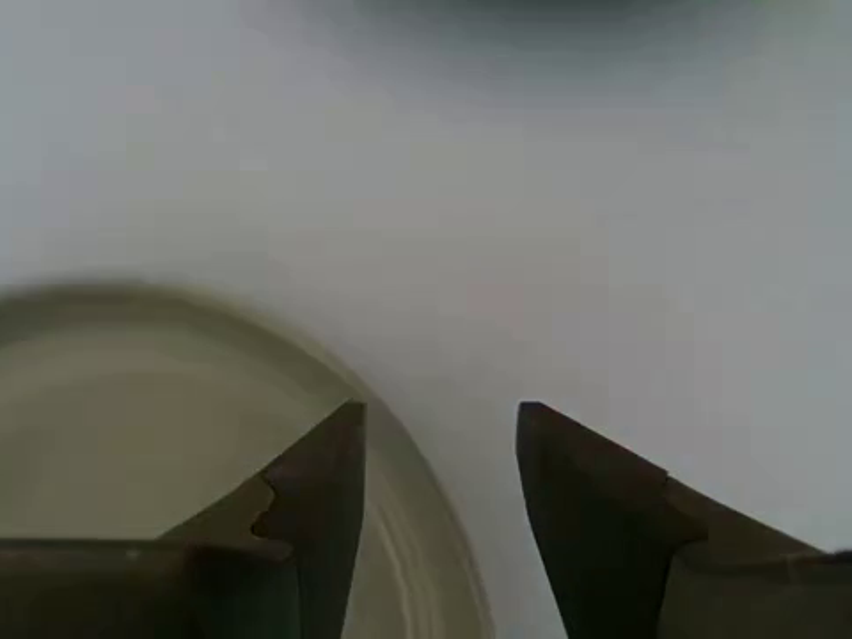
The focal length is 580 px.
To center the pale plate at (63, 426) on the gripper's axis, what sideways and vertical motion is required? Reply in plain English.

The gripper should go 3.9 inches to the left and 1.0 inches down.

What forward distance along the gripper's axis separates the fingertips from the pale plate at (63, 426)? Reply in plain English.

About 1.7 inches along the axis.

